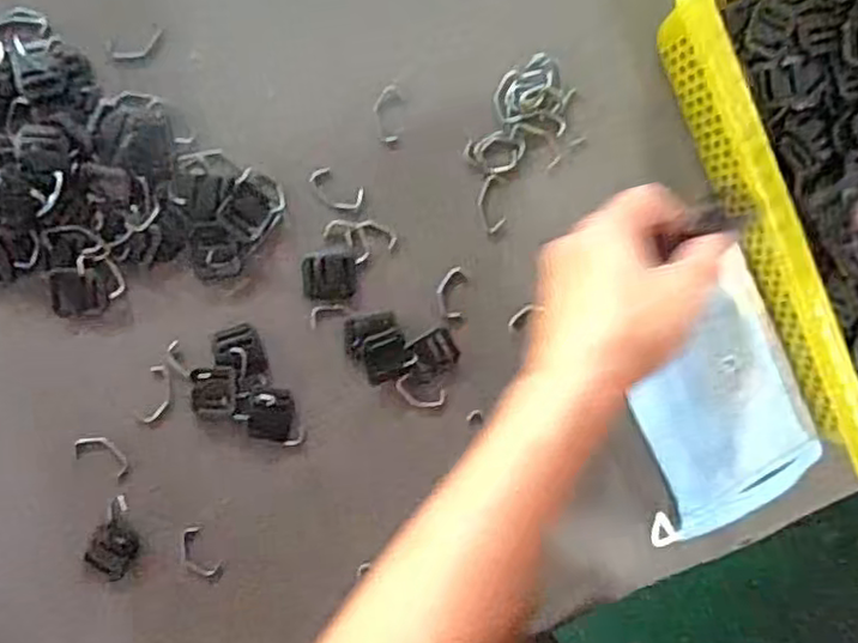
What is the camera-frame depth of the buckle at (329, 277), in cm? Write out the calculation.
Edges: (301, 277), (358, 277)
Physical size across the view: about 3.7 cm
Size in pixels = 358 - 301 = 57 px
Focal length: about 740 px
Distance = focal length * physical size / size in pixels = 740 * 3.7 / 57 = 48.0 cm
